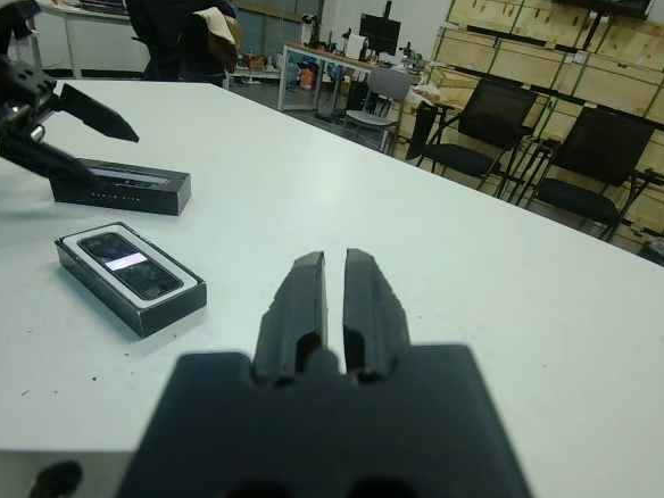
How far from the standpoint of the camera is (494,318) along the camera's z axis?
0.30 metres

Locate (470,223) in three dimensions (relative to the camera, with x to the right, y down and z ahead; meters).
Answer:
(0.192, -0.035, 0.471)

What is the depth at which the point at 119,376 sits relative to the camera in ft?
0.60

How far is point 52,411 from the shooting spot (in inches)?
6.34

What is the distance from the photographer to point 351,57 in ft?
11.17

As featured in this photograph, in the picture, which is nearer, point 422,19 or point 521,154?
point 521,154

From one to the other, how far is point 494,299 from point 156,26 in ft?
6.66

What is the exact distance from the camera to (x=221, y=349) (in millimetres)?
213

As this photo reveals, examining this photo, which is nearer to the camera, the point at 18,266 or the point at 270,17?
the point at 18,266

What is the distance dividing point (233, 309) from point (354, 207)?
0.24 metres

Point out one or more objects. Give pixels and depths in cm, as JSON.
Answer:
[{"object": "monitor", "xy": [380, 32], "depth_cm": 351.3}]

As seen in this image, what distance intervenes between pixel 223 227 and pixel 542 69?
106.76 inches

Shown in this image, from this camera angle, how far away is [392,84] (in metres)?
2.59

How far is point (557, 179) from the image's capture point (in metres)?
2.23

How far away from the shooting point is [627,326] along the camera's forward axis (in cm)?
32.5

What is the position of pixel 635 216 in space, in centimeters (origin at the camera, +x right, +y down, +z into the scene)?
(192.0, -20.6, 212.1)

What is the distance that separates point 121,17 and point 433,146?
2.13m

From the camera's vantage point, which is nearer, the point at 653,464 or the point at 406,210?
the point at 653,464
